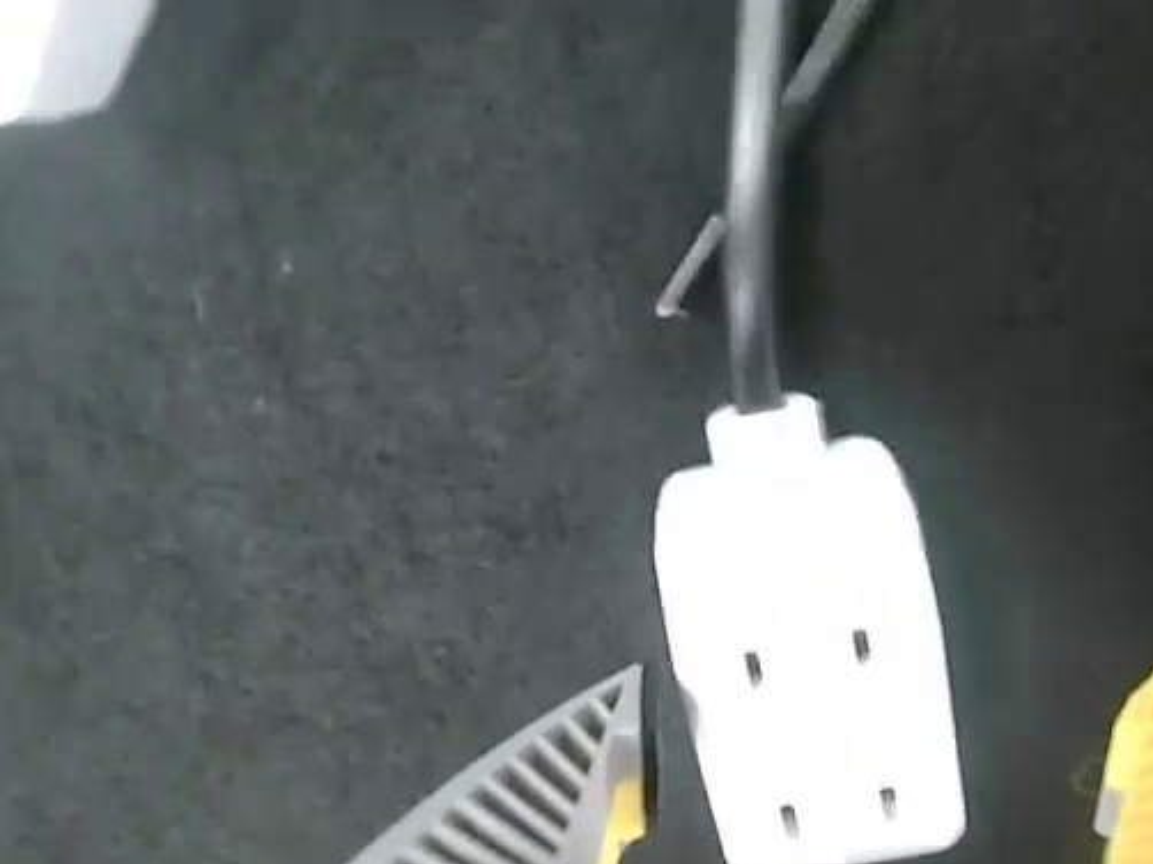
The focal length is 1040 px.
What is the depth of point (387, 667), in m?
0.140
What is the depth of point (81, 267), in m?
0.118
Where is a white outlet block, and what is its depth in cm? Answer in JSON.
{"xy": [811, 667], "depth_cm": 10.8}
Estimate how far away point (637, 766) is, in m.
0.112
